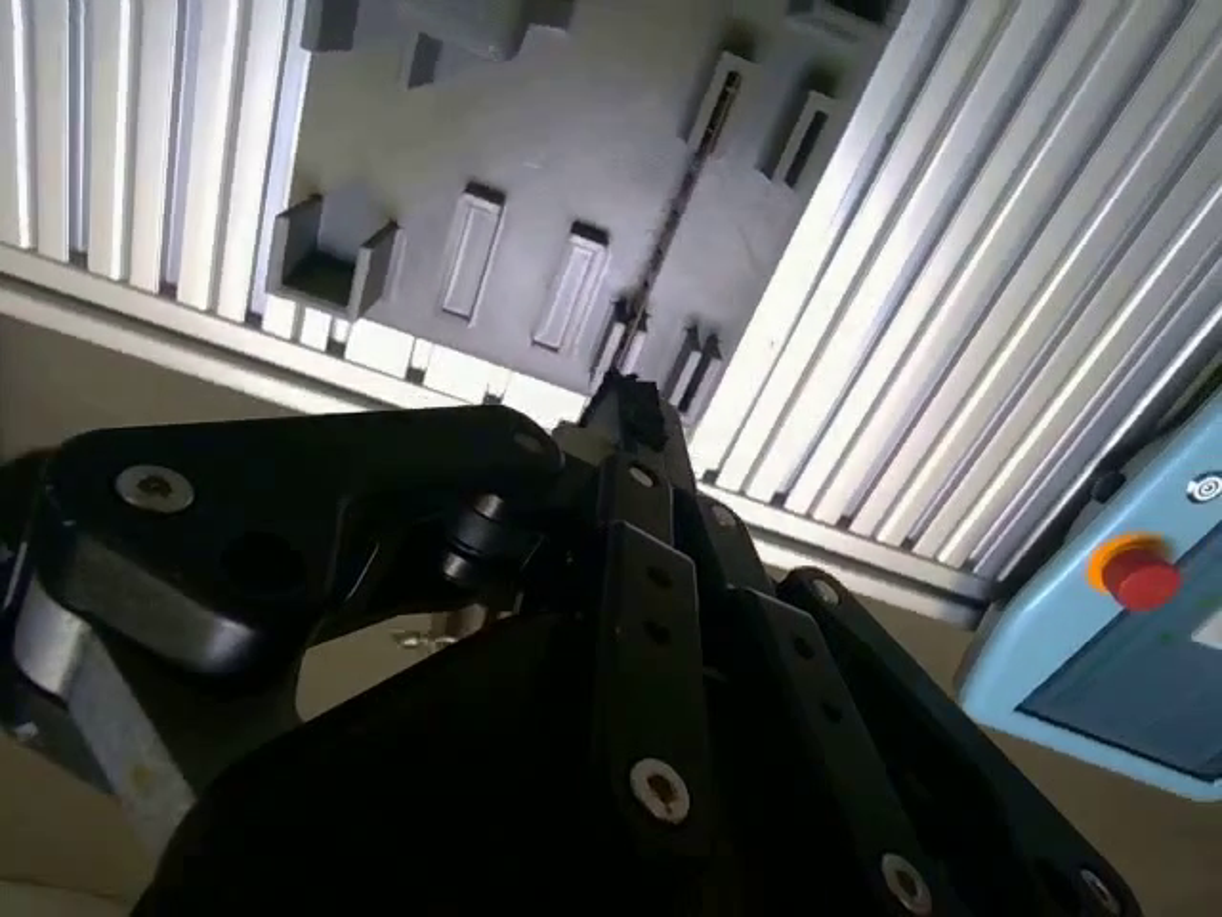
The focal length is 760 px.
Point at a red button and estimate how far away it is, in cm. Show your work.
Position in the image: (1138, 577)
Endpoints: (1116, 554), (1165, 602)
Apparent size = √((1165 − 1116)² + (602 − 554)²) = 69 px
True size ≈ 3.0 cm
Distance from the camera = focal length × true size ÷ apparent size = 760 × 3.0 ÷ 69 = 33.0 cm
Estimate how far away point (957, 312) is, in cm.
34.8
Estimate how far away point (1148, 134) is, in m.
0.308
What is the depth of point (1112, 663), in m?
0.406
